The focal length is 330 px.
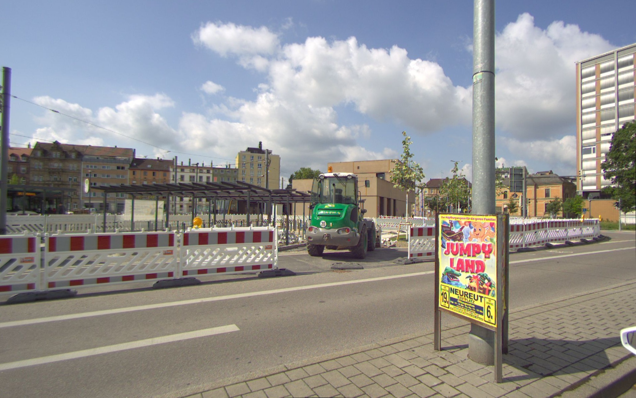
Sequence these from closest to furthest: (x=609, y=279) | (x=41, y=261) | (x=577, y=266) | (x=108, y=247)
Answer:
(x=108, y=247), (x=609, y=279), (x=577, y=266), (x=41, y=261)

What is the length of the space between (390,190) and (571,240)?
21.0 meters

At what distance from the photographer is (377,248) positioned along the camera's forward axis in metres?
12.1

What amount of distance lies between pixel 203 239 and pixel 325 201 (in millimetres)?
4236

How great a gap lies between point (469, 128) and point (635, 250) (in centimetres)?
1403

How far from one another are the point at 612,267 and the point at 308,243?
26.5ft

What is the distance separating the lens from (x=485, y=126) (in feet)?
9.42

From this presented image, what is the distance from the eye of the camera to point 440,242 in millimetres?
3045

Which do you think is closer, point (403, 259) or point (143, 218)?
point (403, 259)

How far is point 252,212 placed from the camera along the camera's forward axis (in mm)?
29589

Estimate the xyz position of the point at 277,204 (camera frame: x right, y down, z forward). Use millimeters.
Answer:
(-4044, 309, 30922)

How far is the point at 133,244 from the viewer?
6330mm

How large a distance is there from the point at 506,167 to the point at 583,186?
63427 mm

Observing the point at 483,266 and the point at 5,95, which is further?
the point at 5,95

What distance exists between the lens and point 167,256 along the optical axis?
1110 cm

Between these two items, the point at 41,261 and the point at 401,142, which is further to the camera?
the point at 401,142

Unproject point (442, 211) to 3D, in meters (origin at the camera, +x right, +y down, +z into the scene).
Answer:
(1.15, 0.09, 3.07)

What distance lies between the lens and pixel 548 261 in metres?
9.45

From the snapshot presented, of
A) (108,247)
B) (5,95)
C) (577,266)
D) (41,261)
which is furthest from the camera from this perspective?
(5,95)

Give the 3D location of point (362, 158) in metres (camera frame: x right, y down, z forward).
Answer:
(5.26, -5.11, 40.41)

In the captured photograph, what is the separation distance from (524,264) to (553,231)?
8.06 meters

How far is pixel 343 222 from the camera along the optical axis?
981cm

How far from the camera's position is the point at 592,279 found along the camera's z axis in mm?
6876
